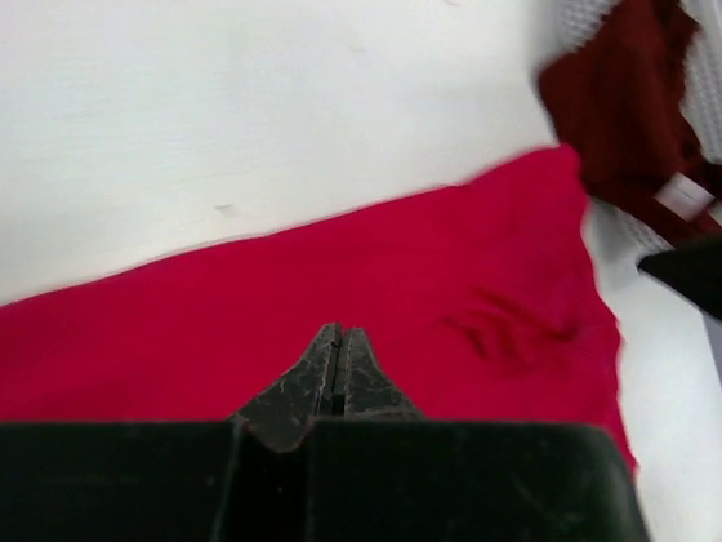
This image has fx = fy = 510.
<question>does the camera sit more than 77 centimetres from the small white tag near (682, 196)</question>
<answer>no</answer>
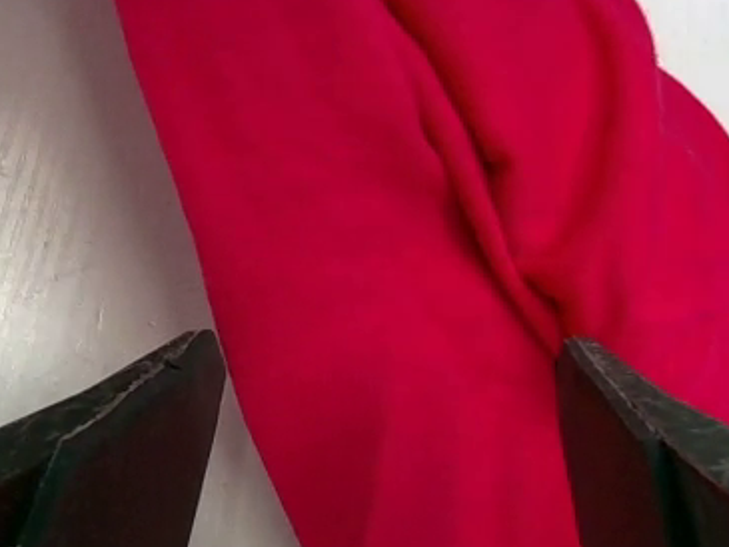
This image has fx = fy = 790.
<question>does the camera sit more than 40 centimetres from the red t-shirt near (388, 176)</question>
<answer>no</answer>
